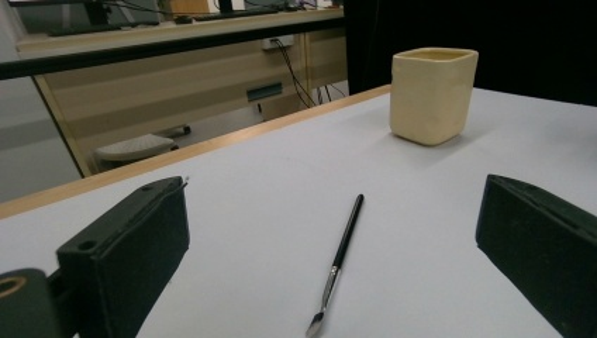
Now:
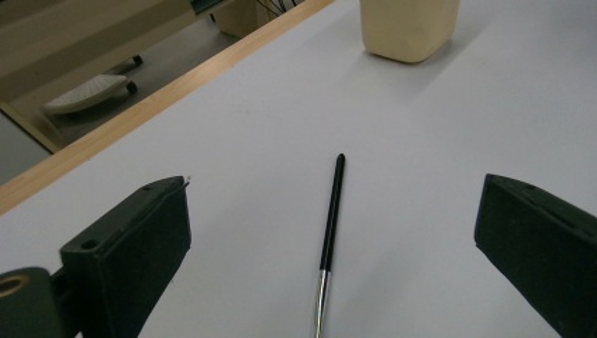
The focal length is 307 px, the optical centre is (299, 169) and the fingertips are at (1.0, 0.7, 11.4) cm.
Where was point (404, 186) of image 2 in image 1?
[412, 223]
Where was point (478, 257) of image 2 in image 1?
[480, 269]
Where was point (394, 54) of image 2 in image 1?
[414, 136]
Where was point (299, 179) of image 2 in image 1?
[322, 207]
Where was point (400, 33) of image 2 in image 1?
[420, 119]
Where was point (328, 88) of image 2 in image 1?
[356, 152]
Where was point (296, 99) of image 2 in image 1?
[328, 156]
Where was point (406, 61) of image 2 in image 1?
[423, 142]
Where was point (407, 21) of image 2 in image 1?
[426, 111]
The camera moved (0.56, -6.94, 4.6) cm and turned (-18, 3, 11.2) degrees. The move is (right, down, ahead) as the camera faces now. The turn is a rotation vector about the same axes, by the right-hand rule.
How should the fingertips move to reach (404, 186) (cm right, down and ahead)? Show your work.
In image 1: (412, 223)
Lens distortion: small
Corrected for the turn = (412, 223) rotated by (18, -3, -11.2) degrees = (393, 105)
Shift in y = 105 - 186 = -81 px
Pixels from centre = 105 - 169 = -64 px
Depth = (focal length * move down - pixels from centre * move ahead) / shift = (307 * (-6.94) - (-64) * 4.6) / (-81) = (-2130.58 - (-294.4)) / (-81) = -1836.18 / (-81) = 22.7 cm
Right of the camera = (x - centre x) * depth / focal length = (404 - 299) * 22.7 / 307 = 7.8 cm
Down from the camera = (y - centre y) * depth / focal length = (186 - 169) * 22.7 / 307 = 1.3 cm
Offset = (right, down, depth) - fingertips = (7.8, 1.3, 22.7) - (1.0, 0.7, 11.4) = (6.8, 0.6, 11.3) cm
Between the fingers? no
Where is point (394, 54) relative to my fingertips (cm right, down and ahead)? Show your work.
In image 1: (414, 136)
Lens distortion: small
Corrected for the turn = (414, 136) rotated by (18, -3, -11.2) degrees = (387, 11)
Shift in y = 11 - 54 = -43 px
Pixels from centre = 11 - 169 = -158 px
Depth = (focal length * move down - pixels from centre * move ahead) / shift = (307 * (-6.94) - (-158) * 4.6) / (-43) = (-2130.58 - (-726.8)) / (-43) = -1403.78 / (-43) = 32.6 cm
Right of the camera: about 10.3 cm
Down from the camera: about -12.3 cm
Offset = (right, down, depth) - fingertips = (10.3, -12.3, 32.6) - (1.0, 0.7, 11.4) = (9.3, -13.0, 21.2) cm
Between the fingers? no
